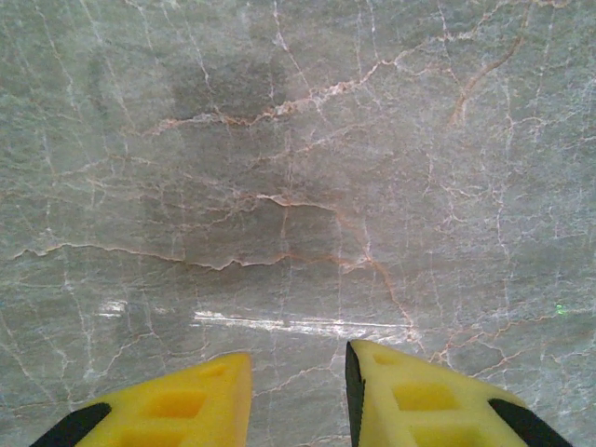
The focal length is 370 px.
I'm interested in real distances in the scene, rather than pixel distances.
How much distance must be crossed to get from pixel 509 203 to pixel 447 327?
0.049 metres

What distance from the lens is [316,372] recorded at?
13.0cm

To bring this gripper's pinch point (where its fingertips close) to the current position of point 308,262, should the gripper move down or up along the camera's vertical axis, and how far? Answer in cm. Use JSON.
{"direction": "up", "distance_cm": 2.3}

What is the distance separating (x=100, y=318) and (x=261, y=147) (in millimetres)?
72

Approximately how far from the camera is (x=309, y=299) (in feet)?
0.396

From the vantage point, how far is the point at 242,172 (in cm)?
10.4

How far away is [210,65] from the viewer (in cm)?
9.4

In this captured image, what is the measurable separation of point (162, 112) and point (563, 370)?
0.593 feet

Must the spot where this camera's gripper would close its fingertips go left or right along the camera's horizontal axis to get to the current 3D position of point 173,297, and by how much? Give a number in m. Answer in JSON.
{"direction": "left", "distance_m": 0.038}

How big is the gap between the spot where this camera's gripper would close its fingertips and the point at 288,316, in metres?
0.028

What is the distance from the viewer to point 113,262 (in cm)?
10.6

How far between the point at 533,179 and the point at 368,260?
61 mm

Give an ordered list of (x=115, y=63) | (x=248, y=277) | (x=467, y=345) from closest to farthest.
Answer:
(x=115, y=63)
(x=248, y=277)
(x=467, y=345)

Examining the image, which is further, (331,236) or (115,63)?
(331,236)

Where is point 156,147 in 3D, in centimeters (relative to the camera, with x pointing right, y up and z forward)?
(-3.7, 2.1, 9.9)

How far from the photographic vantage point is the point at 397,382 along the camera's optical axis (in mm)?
70

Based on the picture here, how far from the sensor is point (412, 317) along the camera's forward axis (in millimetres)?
130

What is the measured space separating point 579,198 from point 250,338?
123mm

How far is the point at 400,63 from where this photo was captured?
10.2 centimetres

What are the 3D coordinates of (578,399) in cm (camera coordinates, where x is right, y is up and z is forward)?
(12.4, -7.6, 15.7)

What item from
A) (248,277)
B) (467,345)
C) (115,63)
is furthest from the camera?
(467,345)

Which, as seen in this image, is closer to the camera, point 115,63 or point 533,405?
point 115,63

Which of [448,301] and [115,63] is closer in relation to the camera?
[115,63]

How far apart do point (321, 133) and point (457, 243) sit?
2.38 inches

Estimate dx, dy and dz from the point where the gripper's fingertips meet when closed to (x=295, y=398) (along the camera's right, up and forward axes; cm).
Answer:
(0.0, -2.8, 3.9)

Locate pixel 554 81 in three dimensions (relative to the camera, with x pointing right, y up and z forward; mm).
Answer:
(80, 44, 111)

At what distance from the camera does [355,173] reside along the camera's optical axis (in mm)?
110
